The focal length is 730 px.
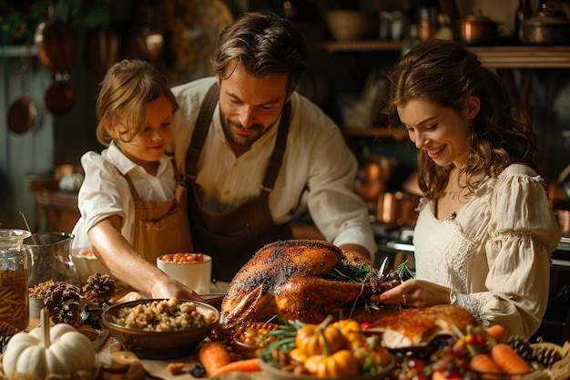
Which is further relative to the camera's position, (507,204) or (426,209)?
(426,209)

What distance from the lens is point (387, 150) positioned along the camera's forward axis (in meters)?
5.23

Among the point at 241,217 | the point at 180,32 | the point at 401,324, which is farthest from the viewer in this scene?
the point at 180,32

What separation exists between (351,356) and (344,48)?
3576 mm

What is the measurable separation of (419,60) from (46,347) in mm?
1348

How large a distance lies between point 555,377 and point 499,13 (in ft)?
9.56

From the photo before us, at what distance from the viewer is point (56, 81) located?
4.72 m

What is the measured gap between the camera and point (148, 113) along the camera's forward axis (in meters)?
2.62

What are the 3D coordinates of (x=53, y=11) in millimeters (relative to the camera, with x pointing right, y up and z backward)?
(-1490, 1148, -4664)

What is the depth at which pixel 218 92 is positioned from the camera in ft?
9.76

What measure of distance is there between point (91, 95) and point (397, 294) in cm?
366

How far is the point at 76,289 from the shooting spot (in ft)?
6.95

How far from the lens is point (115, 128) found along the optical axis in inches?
105

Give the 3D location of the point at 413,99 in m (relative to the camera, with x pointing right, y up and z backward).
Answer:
(0.39, 0.27, -2.18)

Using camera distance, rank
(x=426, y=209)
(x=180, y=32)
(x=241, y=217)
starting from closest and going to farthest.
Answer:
(x=426, y=209) → (x=241, y=217) → (x=180, y=32)

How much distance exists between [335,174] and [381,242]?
1157mm

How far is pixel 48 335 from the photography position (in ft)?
5.47

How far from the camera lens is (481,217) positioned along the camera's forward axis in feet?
7.13

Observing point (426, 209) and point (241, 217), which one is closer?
point (426, 209)

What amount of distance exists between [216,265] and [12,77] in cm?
274

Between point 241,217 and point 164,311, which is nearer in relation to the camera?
point 164,311

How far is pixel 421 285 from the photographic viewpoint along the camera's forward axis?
6.40 ft

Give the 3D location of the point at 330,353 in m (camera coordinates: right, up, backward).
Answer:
(0.10, -0.35, -1.58)
